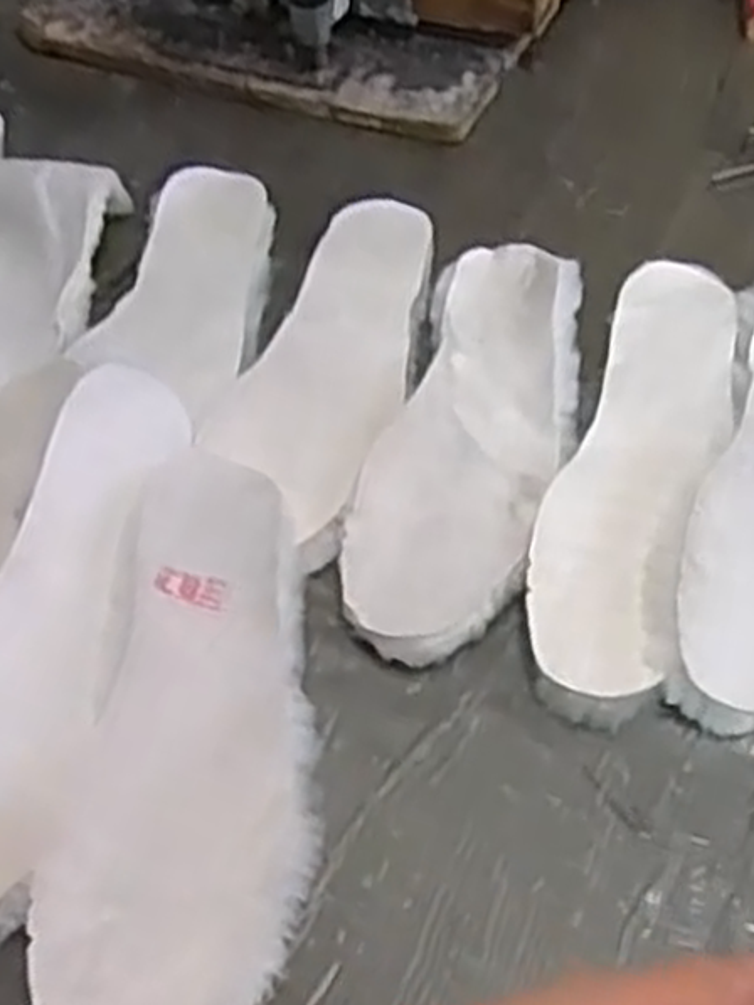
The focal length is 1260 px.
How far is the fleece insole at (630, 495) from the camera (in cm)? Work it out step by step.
Edge pixels: (689, 265), (571, 720)
Physical span: about 22.4 cm
Apparent span = sqrt((689 - 571)^2 + (720 - 265)^2) = 470 px
Depth = focal length * physical span / apparent span = 1260 * 22.4 / 470 = 60.1 cm
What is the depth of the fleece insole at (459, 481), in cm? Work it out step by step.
Edge pixels: (543, 249), (389, 659)
Physical span: about 21.9 cm
Apparent span = sqrt((543 - 389)^2 + (659 - 249)^2) = 438 px
Depth = focal length * physical span / apparent span = 1260 * 21.9 / 438 = 63.0 cm
